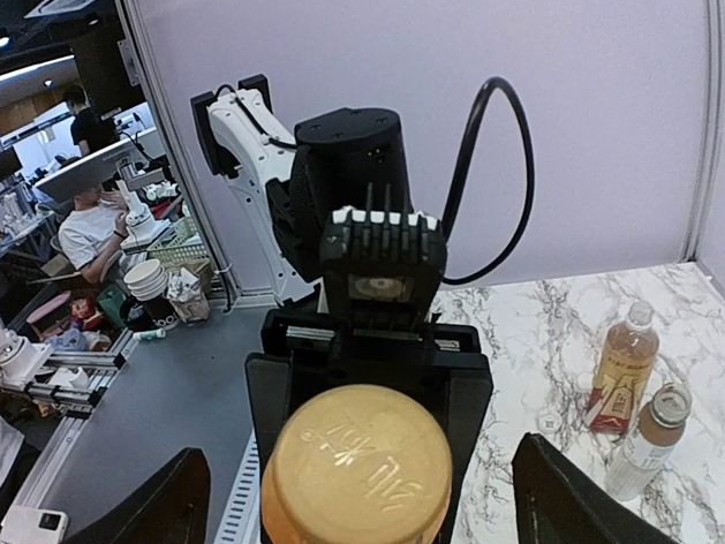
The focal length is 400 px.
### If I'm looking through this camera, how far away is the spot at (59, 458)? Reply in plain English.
The z-distance from the camera to the spot at (59, 458) is 52.7 centimeters.

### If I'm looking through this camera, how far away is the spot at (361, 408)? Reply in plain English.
The z-distance from the camera to the spot at (361, 408) is 8.5 centimeters.

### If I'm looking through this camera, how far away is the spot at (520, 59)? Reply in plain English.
The z-distance from the camera to the spot at (520, 59) is 54.2 centimeters.

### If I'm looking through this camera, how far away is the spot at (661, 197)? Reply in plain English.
The z-distance from the camera to the spot at (661, 197) is 63.3 centimeters.

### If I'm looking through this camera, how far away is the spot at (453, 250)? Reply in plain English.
The z-distance from the camera to the spot at (453, 250) is 75.1 centimeters.

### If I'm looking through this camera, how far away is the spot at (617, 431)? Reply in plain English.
The z-distance from the camera to the spot at (617, 431) is 40.4 centimeters.

